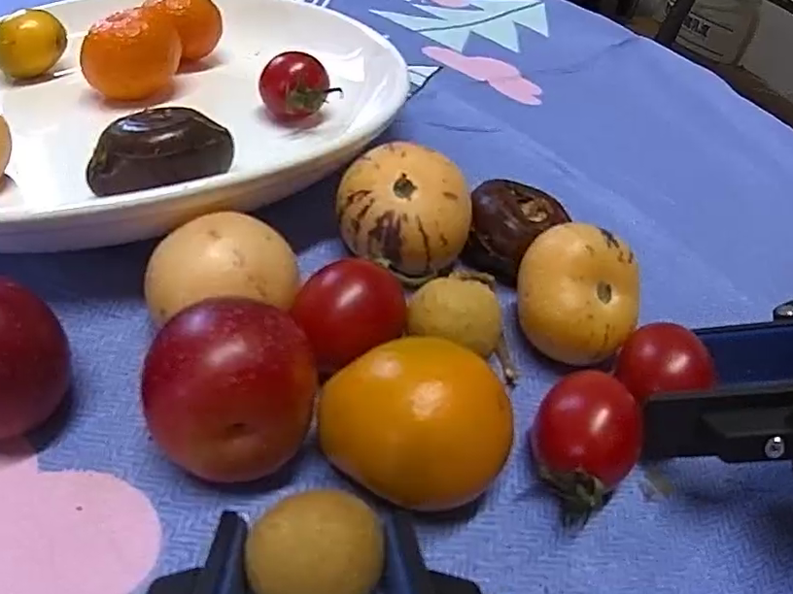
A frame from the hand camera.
Q: How wide is the yellow fruit located at [417, 418], so I know how far to open the claw (inches)?
A: 1.6 inches.
Q: From the camera, how far is the yellow fruit located at [417, 418] (inches)?
A: 4.5 inches.
Q: Distance of the white plate located at [55, 115] from the lens (inches)?
A: 9.4 inches.
